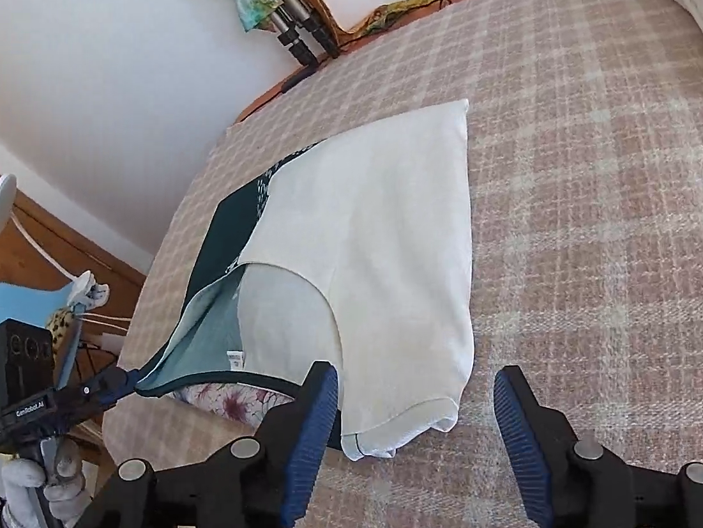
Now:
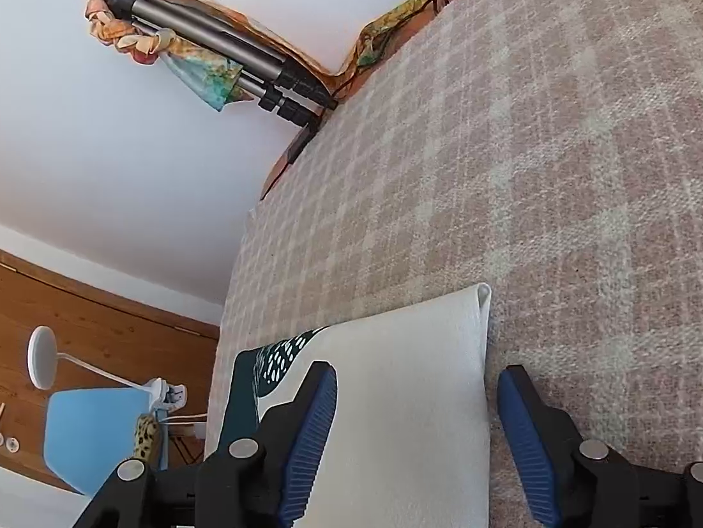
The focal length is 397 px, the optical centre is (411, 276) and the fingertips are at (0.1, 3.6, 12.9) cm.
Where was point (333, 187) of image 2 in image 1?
[324, 121]
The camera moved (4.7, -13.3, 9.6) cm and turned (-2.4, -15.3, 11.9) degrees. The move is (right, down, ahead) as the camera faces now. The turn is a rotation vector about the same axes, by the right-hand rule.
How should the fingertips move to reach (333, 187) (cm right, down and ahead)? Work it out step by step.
Same point in image 1: (324, 121)
Lens distortion: too large to triangulate
Estimated depth ~ 30.9 cm
Right of the camera ~ -6.3 cm
Down from the camera ~ -7.1 cm
From the fingertips = (right, down, depth) - fingertips = (-6.3, -7.1, 30.9) - (0.1, 3.6, 12.9) = (-6.4, -10.7, 18.0) cm
Would closing now pinch that exact spot? no
